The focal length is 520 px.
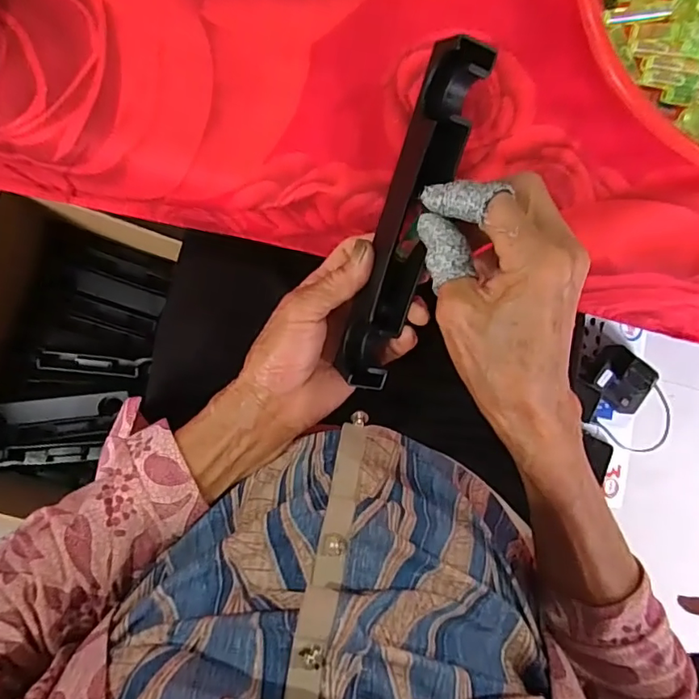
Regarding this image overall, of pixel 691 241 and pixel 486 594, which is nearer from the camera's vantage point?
pixel 486 594

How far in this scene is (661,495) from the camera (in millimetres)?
1275

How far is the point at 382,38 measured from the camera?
317 mm

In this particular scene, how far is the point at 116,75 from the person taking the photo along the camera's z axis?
0.992 ft

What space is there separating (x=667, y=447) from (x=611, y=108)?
1164 millimetres

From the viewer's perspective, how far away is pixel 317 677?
237 mm

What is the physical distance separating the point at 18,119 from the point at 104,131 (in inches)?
1.79

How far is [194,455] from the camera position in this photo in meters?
0.310

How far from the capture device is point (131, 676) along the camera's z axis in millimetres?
217

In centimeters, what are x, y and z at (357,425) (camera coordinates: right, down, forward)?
(0.6, 5.0, 33.9)

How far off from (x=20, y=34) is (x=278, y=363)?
238 mm

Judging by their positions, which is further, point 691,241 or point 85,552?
point 691,241

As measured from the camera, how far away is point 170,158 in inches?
12.11

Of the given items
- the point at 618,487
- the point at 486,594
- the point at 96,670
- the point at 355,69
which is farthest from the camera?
the point at 618,487

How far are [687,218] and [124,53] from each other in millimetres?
359

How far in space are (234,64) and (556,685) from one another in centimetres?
38.7

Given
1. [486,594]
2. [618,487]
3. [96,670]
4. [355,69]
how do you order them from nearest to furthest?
1. [96,670]
2. [486,594]
3. [355,69]
4. [618,487]

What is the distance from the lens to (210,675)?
0.724 ft

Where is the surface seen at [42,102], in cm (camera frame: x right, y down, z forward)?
(-17.5, -14.1, 29.7)

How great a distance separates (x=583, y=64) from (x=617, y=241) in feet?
0.375

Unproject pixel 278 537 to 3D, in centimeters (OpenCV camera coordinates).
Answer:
(-3.7, 9.8, 27.2)

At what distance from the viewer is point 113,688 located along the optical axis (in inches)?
8.44
